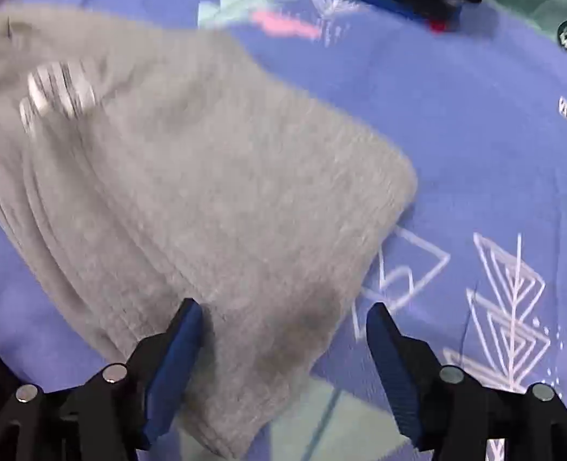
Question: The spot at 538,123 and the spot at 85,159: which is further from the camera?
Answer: the spot at 538,123

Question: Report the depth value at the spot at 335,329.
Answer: 15.5 cm

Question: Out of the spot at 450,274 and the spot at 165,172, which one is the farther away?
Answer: the spot at 450,274

